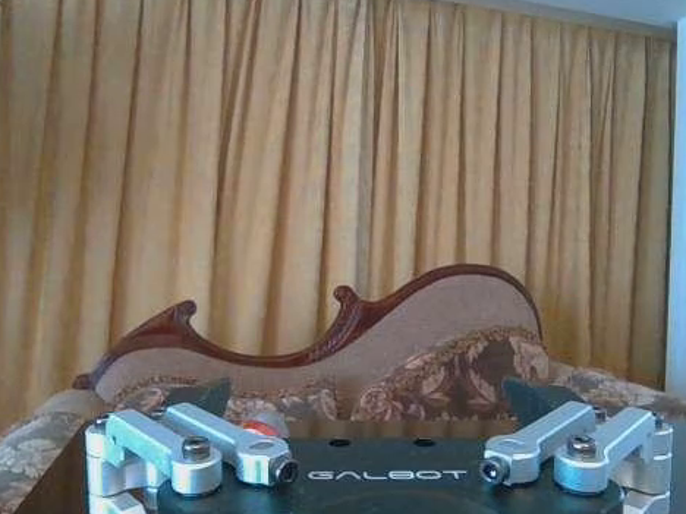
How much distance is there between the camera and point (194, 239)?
2.499 metres

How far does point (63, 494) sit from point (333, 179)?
7.120 ft

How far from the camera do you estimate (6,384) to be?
7.652 ft

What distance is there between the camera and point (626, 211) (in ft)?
10.018

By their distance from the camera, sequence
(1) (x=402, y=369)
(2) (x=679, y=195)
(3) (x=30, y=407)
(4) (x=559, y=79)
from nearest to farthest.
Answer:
1. (1) (x=402, y=369)
2. (3) (x=30, y=407)
3. (2) (x=679, y=195)
4. (4) (x=559, y=79)

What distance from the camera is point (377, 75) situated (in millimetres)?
2738

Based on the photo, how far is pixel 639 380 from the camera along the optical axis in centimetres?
303.7

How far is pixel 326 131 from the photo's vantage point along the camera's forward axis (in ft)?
8.683

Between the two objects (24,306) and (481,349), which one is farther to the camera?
(24,306)

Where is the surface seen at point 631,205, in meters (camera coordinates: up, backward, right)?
(0.272, -3.052, 1.522)

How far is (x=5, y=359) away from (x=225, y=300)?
91.3 centimetres

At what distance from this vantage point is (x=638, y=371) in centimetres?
307.3

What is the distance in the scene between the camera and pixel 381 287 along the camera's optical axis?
272.7cm

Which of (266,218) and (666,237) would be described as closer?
(266,218)

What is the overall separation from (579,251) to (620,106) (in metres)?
0.831

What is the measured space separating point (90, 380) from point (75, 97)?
1.230 metres

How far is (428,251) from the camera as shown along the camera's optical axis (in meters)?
2.815

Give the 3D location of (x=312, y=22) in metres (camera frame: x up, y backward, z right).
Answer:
(1.080, -2.648, -0.139)

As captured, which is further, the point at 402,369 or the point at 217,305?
the point at 217,305

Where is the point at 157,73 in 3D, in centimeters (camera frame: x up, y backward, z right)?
(79.4, -248.4, -80.3)

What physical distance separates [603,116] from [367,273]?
1.540 m

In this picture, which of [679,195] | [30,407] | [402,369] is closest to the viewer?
[402,369]

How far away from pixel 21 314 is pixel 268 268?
3.394 ft
